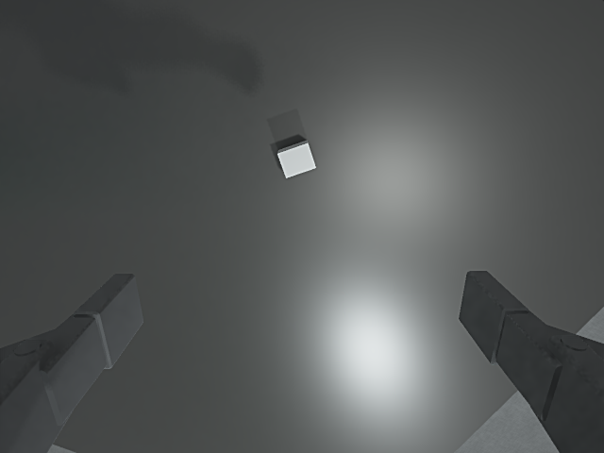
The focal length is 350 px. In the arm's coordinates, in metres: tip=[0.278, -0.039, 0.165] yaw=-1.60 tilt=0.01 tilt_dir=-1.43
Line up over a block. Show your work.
Block: pixel (296, 159)
Going straight down, the gripper lands at: (296, 161)
Gap right in the image ~ 0.000 m
Gap up in the image ~ 0.003 m
Image right, in the arm's axes = (cos(yaw), sin(yaw)) = (cos(-1.60), sin(-1.60)) = (-0.029, -1.000)
Image up, in the arm's axes = (-sin(yaw), cos(yaw)) = (1.000, -0.029)
Move = gap right * image right + gap up * image up = 0.000 * (-0.029, -1.000) + 0.003 * (1.000, -0.029) = (0.003, 0.000) m
Target = tip + move = (0.278, -0.039) + (0.003, 0.000) = (0.281, -0.039) m
Length of the move = sqrt(0.003**2 + 0.000**2) = 0.003 m
Lined up already (within 0.02 m)? 0.003 < 0.02, so yes
